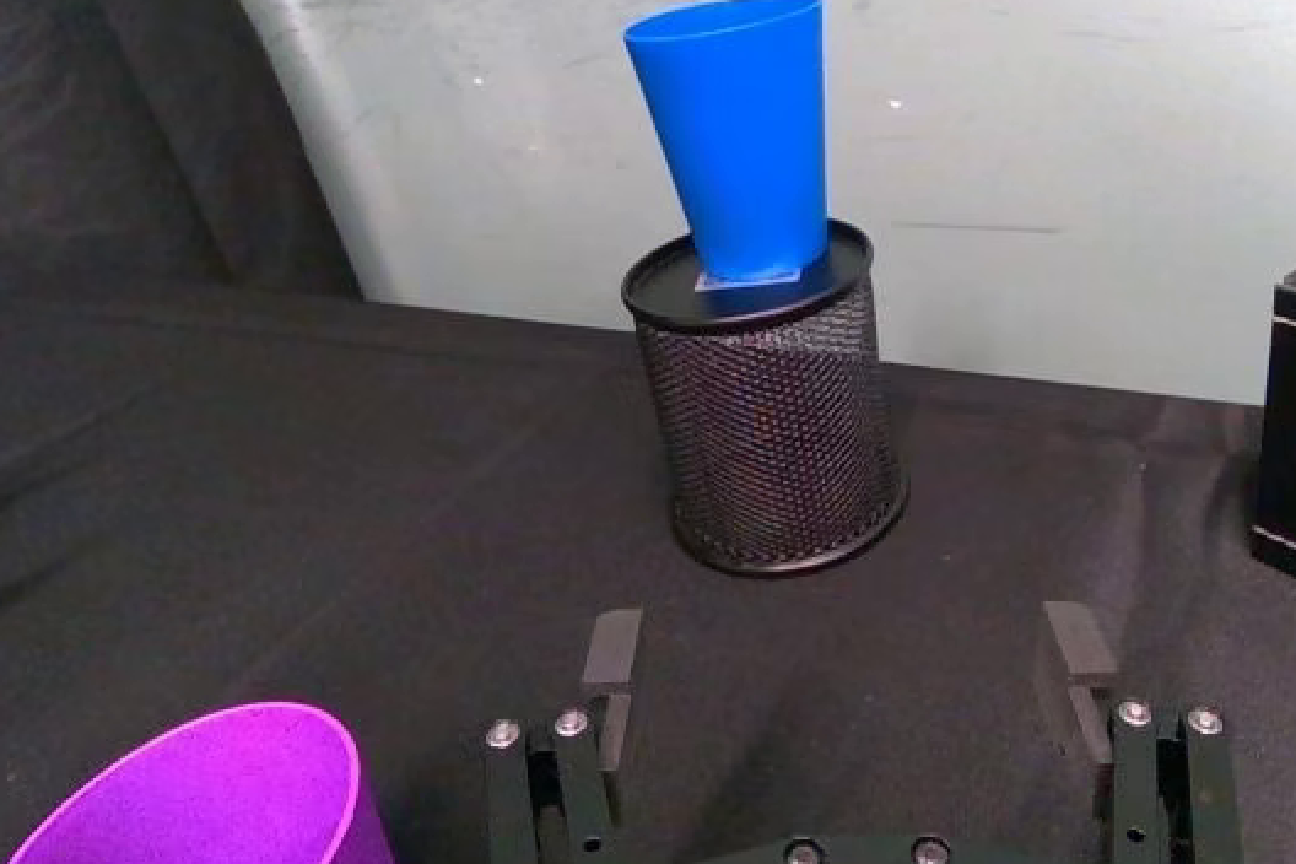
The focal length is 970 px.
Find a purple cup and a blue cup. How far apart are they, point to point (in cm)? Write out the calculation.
Purple cup: pixel (173, 818), depth ≈ 19.1 cm
Blue cup: pixel (737, 131), depth ≈ 28.5 cm
Gap in the image plane ≈ 19.1 cm
Depth gap = 28.5 - 19.1 = 9.4 cm
Distance = √(gap in the image plane² + depth gap²) = √(19.1² + 9.4²) = 21.3 cm
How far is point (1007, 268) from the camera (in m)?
0.682
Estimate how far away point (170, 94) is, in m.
0.816
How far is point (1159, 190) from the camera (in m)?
0.601
